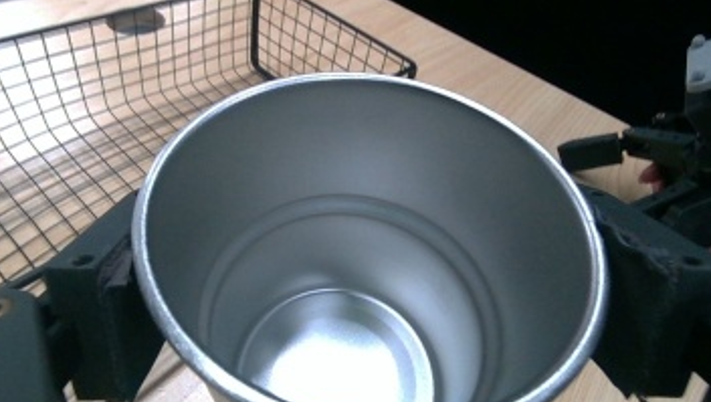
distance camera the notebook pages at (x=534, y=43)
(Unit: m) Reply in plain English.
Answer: The camera can't see the notebook pages from here.
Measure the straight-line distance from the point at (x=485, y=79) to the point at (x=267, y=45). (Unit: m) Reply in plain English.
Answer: The distance is about 0.206 m.
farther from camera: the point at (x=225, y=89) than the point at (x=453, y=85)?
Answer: no
